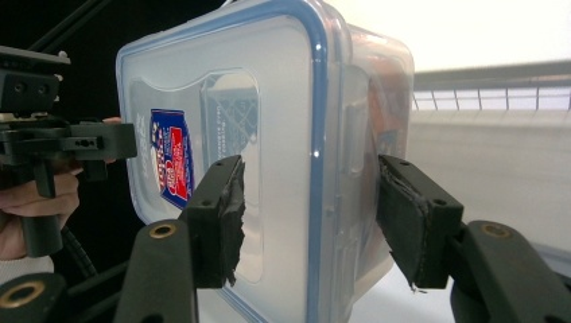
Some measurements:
hey which is further back, the spot at pixel column 214, row 28 or the spot at pixel column 372, row 23
Tell me briefly.
the spot at pixel column 372, row 23
Compute the depth of the spot at pixel column 186, row 287 in camera coordinates. Tell me briefly.
48 mm from the camera.
Tell me: the spot at pixel column 236, row 30 or the spot at pixel column 104, row 86, which is nearer the camera? Tell me briefly.
I'd say the spot at pixel column 236, row 30.
Report the depth value at the spot at pixel column 274, row 162. Tell me briefly.
That's 97 mm.
How far off is the spot at pixel column 214, row 28 from the spot at pixel column 147, row 131? Tell me briefly.
123 mm
